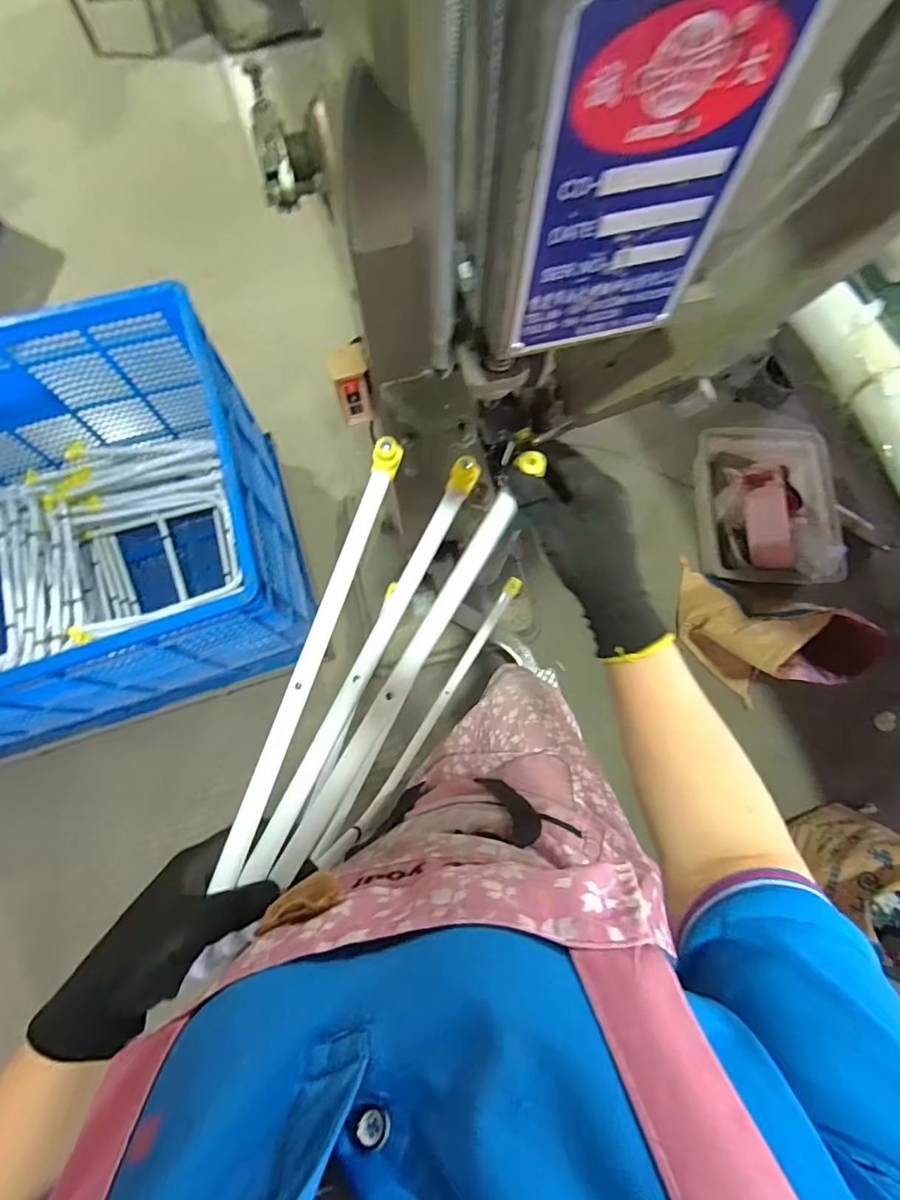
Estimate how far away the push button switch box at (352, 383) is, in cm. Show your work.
Opposite edges: (344, 346), (358, 424)
Physical size: about 10.9 cm
Apparent size = sqrt((358 - 344)^2 + (424 - 346)^2) = 79 px
Focal length: about 510 px
Depth = focal length * physical size / apparent size = 510 * 10.9 / 79 = 70.4 cm
